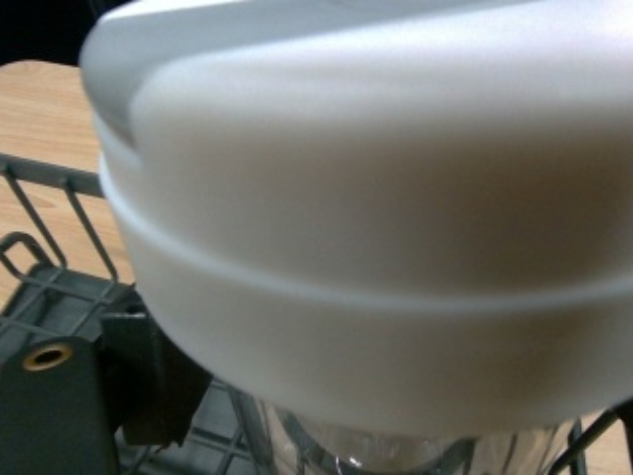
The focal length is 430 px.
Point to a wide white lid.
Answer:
(424, 198)

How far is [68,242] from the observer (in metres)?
0.28

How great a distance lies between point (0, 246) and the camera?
0.19 metres

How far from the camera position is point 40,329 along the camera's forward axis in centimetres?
19.1

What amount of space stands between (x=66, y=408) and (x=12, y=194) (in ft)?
1.07

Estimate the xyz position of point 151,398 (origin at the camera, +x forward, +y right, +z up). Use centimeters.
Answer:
(7.5, -2.8, -2.7)

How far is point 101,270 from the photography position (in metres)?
0.26

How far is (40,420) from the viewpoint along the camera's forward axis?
0.185 ft

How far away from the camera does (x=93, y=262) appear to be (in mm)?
267

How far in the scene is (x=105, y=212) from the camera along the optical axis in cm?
30.0

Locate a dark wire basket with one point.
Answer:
(18, 276)

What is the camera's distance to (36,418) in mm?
57

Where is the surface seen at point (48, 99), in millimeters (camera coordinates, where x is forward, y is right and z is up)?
(432, -258, 133)
